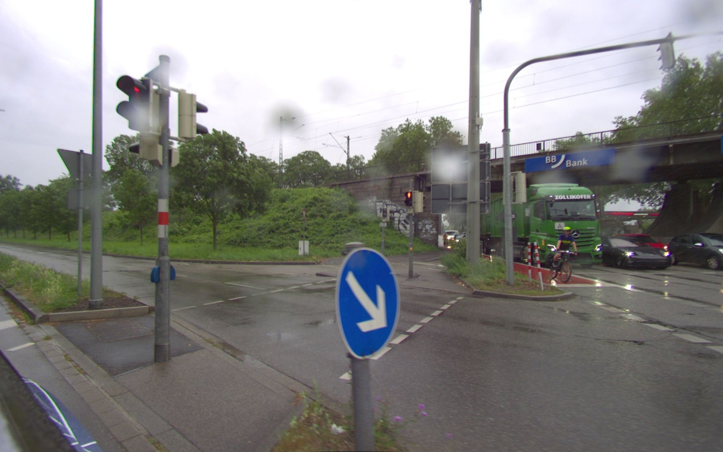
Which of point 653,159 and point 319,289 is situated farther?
point 653,159

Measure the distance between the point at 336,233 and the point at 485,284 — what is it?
775 inches

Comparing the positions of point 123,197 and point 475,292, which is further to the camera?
point 123,197

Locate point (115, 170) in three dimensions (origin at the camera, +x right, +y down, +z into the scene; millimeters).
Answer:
(-32681, -7218, 51160)

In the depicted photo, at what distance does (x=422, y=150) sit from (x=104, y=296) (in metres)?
53.4

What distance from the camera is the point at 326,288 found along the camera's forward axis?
11032 millimetres

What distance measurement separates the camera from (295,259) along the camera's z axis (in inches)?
842

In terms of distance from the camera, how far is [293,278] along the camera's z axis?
14.0 metres

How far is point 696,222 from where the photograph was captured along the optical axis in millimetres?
26141

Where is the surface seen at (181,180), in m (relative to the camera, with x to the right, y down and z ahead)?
(-12.92, -3.17, 27.80)

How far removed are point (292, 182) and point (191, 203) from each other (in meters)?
49.7

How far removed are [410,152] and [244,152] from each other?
33981 mm

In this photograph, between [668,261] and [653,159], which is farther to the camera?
[653,159]

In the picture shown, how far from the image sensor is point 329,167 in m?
76.3

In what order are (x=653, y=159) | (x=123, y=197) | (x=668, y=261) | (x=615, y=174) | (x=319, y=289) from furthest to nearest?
(x=123, y=197), (x=615, y=174), (x=653, y=159), (x=668, y=261), (x=319, y=289)

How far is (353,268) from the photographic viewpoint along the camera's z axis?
18.8 m

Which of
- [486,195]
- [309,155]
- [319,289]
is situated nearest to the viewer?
[319,289]

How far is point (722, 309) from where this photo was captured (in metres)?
7.56

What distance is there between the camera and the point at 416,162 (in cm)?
6430

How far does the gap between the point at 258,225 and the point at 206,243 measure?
15.2 feet

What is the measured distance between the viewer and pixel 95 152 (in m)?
6.70

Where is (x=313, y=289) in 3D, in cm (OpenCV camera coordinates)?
(-123, 182, 1085)

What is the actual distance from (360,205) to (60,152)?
26.5 m
